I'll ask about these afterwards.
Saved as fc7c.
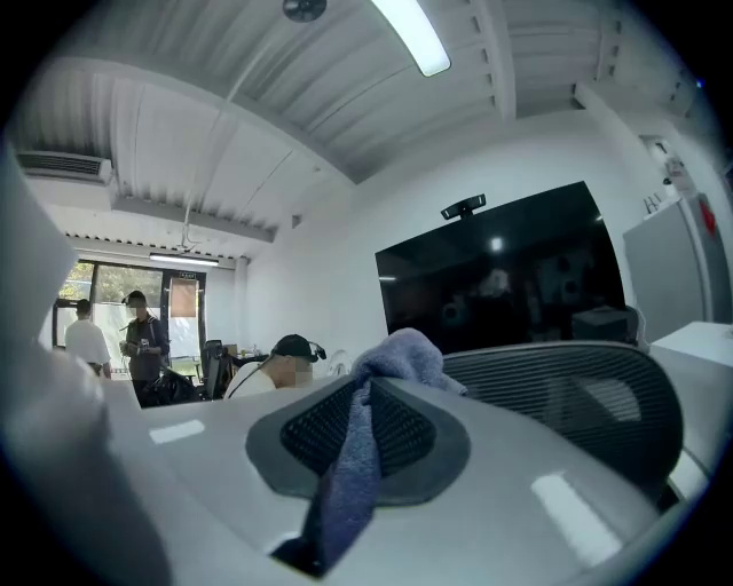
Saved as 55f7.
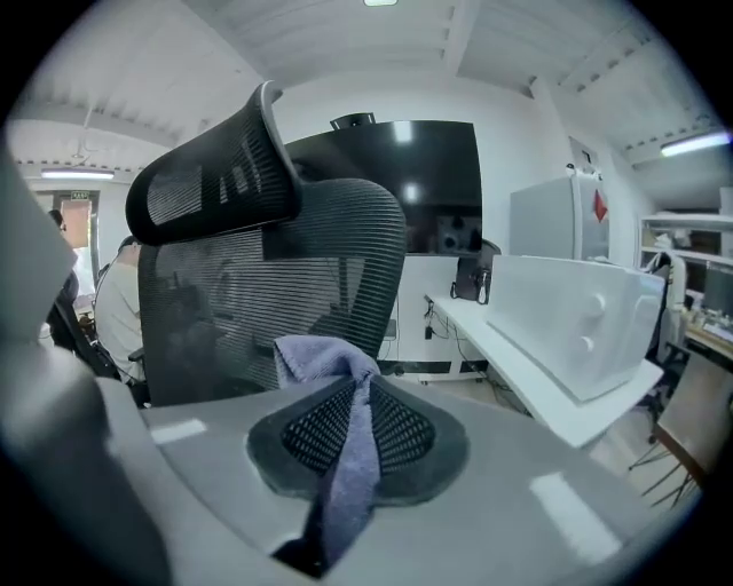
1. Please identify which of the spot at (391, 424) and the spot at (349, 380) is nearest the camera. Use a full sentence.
Weighing the spot at (391, 424) against the spot at (349, 380) for camera distance, the nearer is the spot at (391, 424).
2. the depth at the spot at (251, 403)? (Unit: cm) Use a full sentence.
The z-distance from the camera to the spot at (251, 403) is 5.8 cm.
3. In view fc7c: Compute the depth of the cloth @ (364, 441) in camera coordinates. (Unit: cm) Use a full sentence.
In camera coordinates, the cloth @ (364, 441) has a depth of 8.9 cm.
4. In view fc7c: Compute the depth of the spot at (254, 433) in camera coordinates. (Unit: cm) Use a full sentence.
The spot at (254, 433) appears at a camera distance of 4.2 cm.
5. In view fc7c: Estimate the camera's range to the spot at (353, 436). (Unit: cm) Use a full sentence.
Relative to the camera, the spot at (353, 436) sits at a depth of 9.1 cm.
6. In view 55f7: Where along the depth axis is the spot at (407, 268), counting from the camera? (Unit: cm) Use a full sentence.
The spot at (407, 268) lies at roughly 107.2 cm from the camera.
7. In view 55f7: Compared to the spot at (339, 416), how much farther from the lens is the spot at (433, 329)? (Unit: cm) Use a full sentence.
The distance from the camera to the spot at (433, 329) minus the distance to the spot at (339, 416) comes out to 97.1 cm.
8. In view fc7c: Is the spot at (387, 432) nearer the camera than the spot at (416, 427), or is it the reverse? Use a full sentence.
Out of the spot at (387, 432) and the spot at (416, 427), closest to the camera is the spot at (416, 427).
